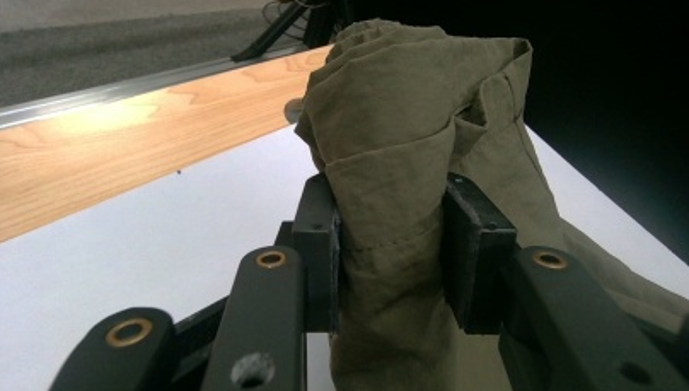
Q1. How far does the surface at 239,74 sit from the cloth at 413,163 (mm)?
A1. 357 mm.

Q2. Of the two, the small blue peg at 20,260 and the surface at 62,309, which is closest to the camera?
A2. This photo doesn't show any small blue peg.

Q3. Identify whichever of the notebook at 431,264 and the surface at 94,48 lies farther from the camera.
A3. I can't tell, because I don't see any notebook.

